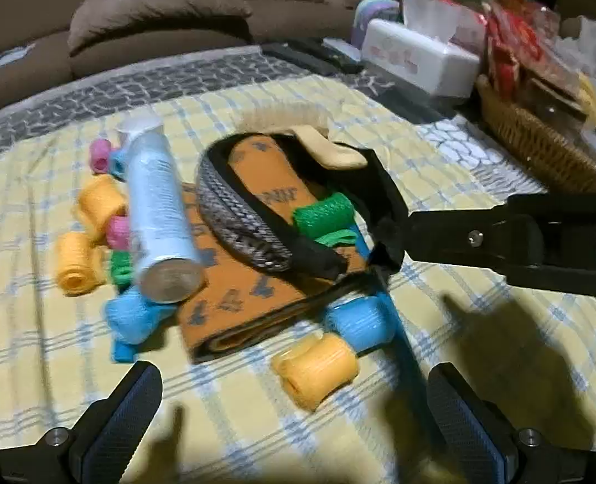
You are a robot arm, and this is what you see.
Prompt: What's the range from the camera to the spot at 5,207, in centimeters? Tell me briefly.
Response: Roughly 21.6 cm.

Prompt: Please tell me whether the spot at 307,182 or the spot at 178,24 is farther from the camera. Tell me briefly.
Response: The spot at 178,24 is the more distant one.

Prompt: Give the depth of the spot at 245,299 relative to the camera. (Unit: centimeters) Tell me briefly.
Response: It's 16.0 cm away.

